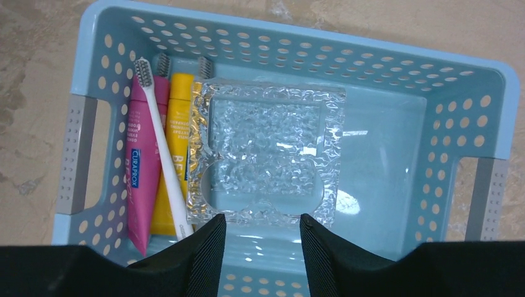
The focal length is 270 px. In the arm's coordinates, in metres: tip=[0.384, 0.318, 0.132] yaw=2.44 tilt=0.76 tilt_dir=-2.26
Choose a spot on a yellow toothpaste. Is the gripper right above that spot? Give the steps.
Yellow toothpaste: pixel (177, 117)
Where the gripper would land: (264, 192)
Error right in the picture ≈ -0.072 m
Error up in the picture ≈ 0.067 m
Picture right, in the arm's axes = (cos(yaw), sin(yaw)) = (cos(2.44), sin(2.44)) = (-0.764, 0.645)
Picture up, in the arm's axes = (-sin(yaw), cos(yaw)) = (-0.645, -0.764)
Move = error right × picture right + error up × picture up = -0.072 × (-0.764, 0.645) + 0.067 × (-0.645, -0.764) = (0.012, -0.098) m
Target = tip + move = (0.384, 0.318) + (0.012, -0.098) = (0.396, 0.220) m
Length of the move = √(0.012² + (-0.098)²) = 0.099 m
Lined up (within 0.02 m)? 0.099 ≥ 0.02, so no
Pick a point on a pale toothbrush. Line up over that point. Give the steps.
Pale toothbrush: pixel (143, 67)
Where the gripper would land: (264, 192)
Error right in the picture ≈ -0.090 m
Error up in the picture ≈ 0.100 m
Picture right, in the arm's axes = (cos(yaw), sin(yaw)) = (cos(2.44), sin(2.44)) = (-0.764, 0.645)
Picture up, in the arm's axes = (-sin(yaw), cos(yaw)) = (-0.645, -0.764)
Move = error right × picture right + error up × picture up = -0.090 × (-0.764, 0.645) + 0.100 × (-0.645, -0.764) = (0.004, -0.134) m
Target = tip + move = (0.384, 0.318) + (0.004, -0.134) = (0.388, 0.184) m
Length of the move = √(0.004² + (-0.134)²) = 0.134 m
Already lined up (within 0.02 m)? 0.134 ≥ 0.02, so no
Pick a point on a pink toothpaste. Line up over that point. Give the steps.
Pink toothpaste: pixel (143, 158)
Where the gripper would land: (264, 192)
Error right in the picture ≈ -0.098 m
Error up in the picture ≈ 0.032 m
Picture right, in the arm's axes = (cos(yaw), sin(yaw)) = (cos(2.44), sin(2.44)) = (-0.764, 0.645)
Picture up, in the arm's axes = (-sin(yaw), cos(yaw)) = (-0.645, -0.764)
Move = error right × picture right + error up × picture up = -0.098 × (-0.764, 0.645) + 0.032 × (-0.645, -0.764) = (0.054, -0.088) m
Target = tip + move = (0.384, 0.318) + (0.054, -0.088) = (0.438, 0.230) m
Length of the move = √(0.054² + (-0.088)²) = 0.103 m
Already lined up (within 0.02 m)? 0.103 ≥ 0.02, so no
